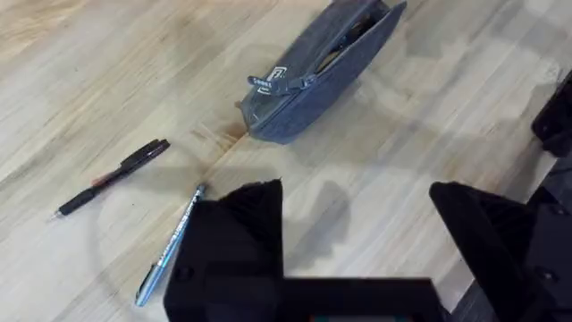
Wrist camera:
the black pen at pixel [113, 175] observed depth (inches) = 14
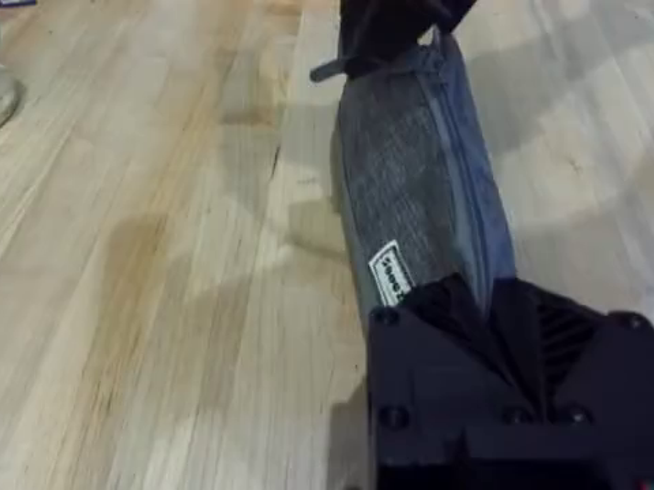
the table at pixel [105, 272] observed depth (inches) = 11
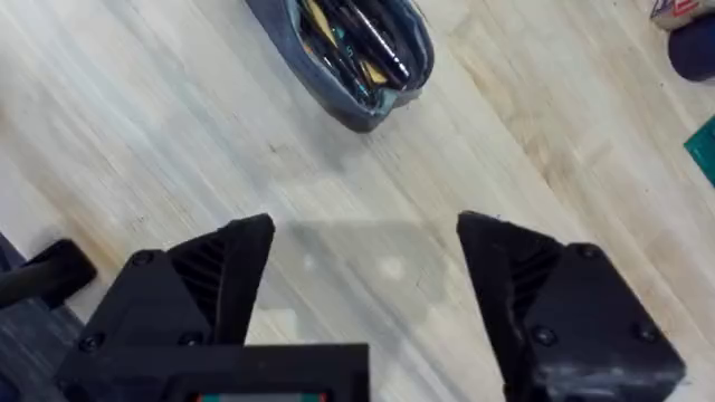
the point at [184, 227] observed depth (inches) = 15
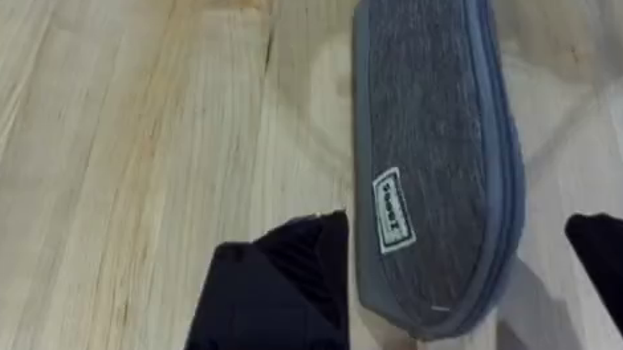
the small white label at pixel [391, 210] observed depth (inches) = 9
